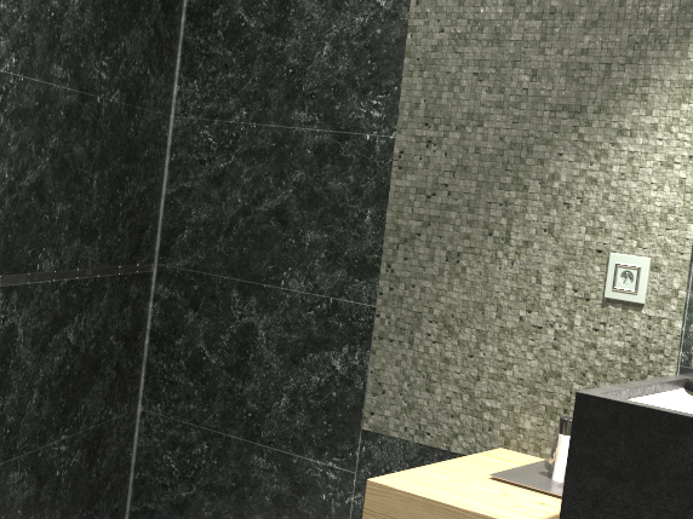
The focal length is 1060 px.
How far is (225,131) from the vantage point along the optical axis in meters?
3.90

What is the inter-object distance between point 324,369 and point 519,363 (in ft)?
2.47

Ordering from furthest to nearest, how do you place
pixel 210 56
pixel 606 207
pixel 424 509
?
pixel 210 56 → pixel 606 207 → pixel 424 509

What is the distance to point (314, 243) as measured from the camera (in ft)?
11.9

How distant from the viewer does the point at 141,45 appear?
3748 mm

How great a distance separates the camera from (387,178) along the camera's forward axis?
3.44 m

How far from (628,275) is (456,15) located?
100 cm

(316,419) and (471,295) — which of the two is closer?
(471,295)

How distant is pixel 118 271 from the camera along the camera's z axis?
381 centimetres

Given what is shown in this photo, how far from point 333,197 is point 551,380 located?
1.00m

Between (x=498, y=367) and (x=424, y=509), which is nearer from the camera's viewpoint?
(x=424, y=509)

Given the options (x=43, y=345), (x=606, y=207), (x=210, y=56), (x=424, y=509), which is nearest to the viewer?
(x=424, y=509)

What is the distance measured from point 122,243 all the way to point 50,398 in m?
0.62

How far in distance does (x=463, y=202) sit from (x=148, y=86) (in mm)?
1269

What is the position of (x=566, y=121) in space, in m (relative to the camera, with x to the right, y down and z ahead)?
(0.64, -0.40, 3.03)

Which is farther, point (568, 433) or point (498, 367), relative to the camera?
point (498, 367)

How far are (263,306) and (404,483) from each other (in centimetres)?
127

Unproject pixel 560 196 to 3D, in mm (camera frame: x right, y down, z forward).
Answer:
(620, -184, 3030)

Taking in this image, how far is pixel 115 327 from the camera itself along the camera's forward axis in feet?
12.6

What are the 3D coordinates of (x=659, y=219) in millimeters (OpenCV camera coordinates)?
(860, -112, 2833)

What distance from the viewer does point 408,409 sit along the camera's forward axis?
3.35m

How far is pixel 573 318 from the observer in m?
2.99

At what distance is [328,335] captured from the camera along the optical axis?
3569mm
